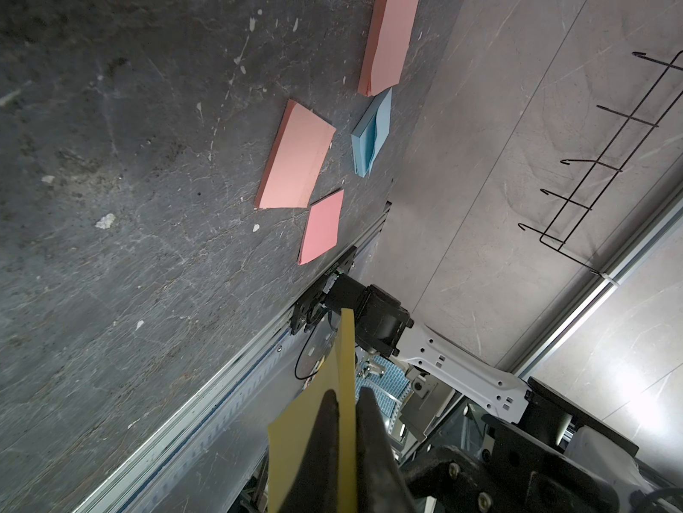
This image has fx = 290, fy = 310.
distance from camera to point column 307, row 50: 7.3 inches
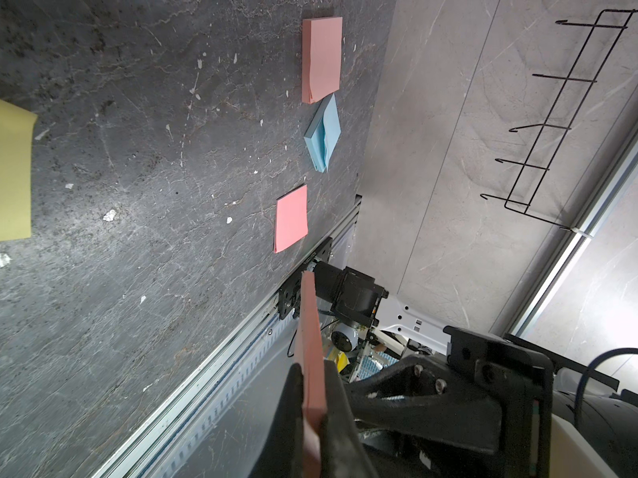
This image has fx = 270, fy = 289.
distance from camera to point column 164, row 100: 6.5 inches
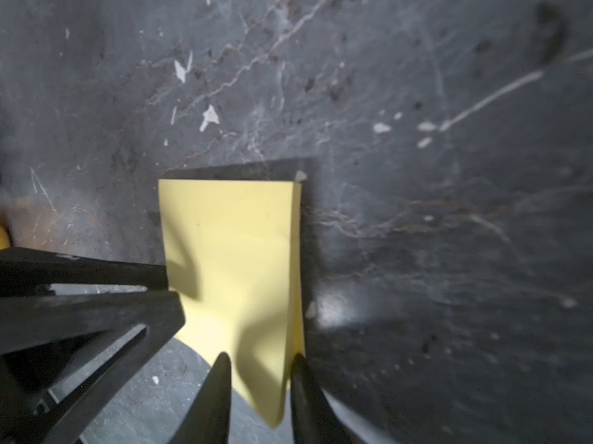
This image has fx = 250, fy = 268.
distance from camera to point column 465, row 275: 2.8 inches
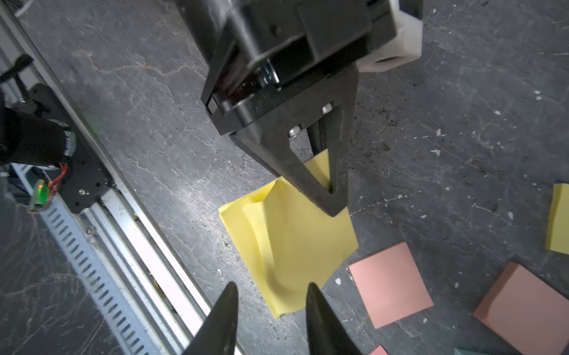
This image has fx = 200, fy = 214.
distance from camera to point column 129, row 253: 11.2 inches
